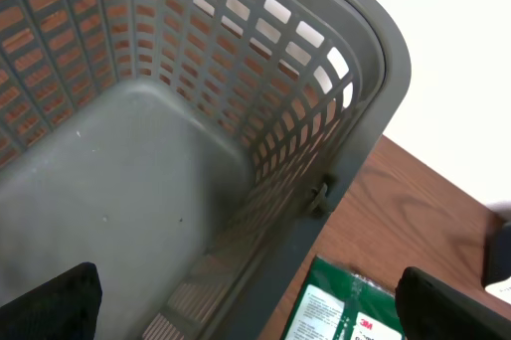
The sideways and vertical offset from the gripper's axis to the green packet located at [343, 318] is 4.6 inches right and 10.6 inches down.
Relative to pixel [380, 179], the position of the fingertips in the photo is lower.
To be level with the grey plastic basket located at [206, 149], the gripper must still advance 13.4 inches.
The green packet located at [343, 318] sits 15.7 inches from the camera.
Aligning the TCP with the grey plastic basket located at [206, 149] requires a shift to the left.
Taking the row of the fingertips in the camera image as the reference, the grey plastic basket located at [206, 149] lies above it.
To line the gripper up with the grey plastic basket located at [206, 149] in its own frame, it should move 2.4 inches left and 3.8 inches down.
